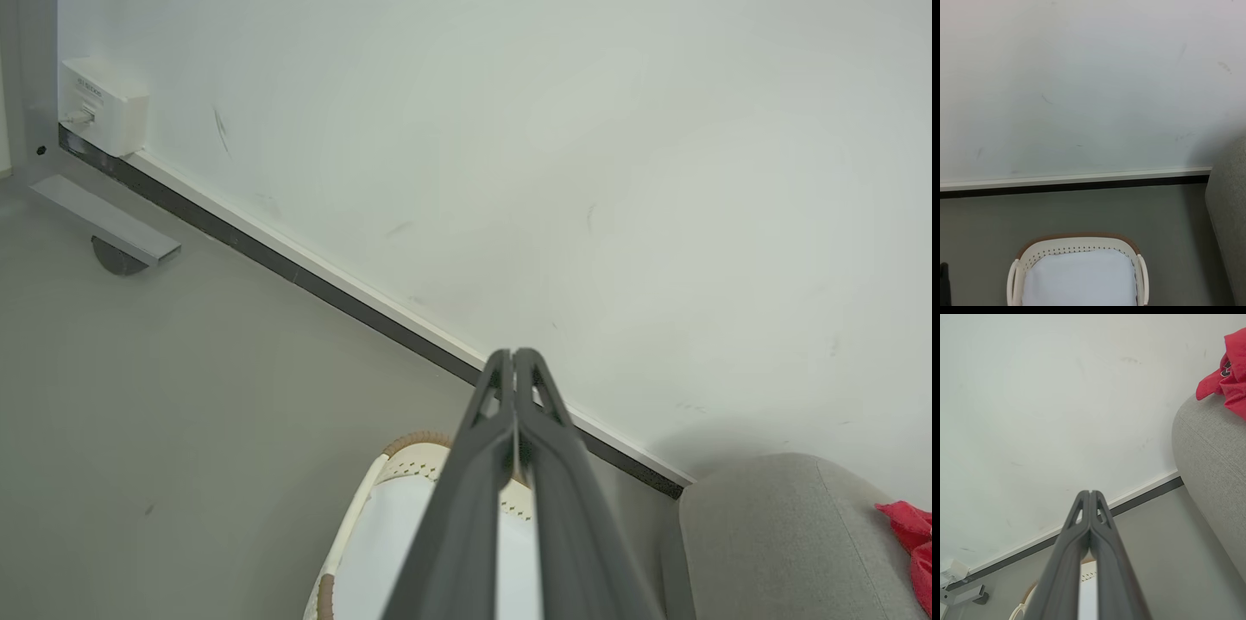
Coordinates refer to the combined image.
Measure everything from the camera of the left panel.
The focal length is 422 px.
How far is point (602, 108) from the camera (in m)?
0.476
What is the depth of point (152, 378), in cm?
47.3
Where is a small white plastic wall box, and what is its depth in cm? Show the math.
Position in the image: (103, 108)
Endpoints: (98, 148), (106, 62)
Apparent size = sqrt((106 - 98)^2 + (148 - 62)^2) = 86 px
Real size: about 10.9 cm
Depth = focal length * real size / apparent size = 422 * 10.9 / 86 = 53.5 cm
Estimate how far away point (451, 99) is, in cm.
49.1
